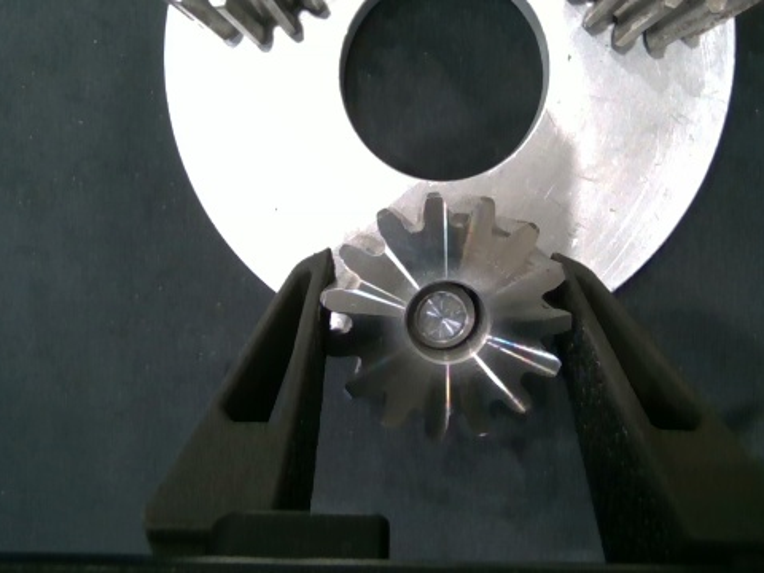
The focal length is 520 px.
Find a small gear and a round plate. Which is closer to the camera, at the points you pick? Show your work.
Small gear: at (444, 307), depth: about 10.3 cm
Round plate: at (599, 177), depth: about 12.9 cm
Comparison: 10.3 < 12.9
Answer: small gear
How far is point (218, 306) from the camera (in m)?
0.145
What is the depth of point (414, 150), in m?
0.136
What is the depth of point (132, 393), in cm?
15.0
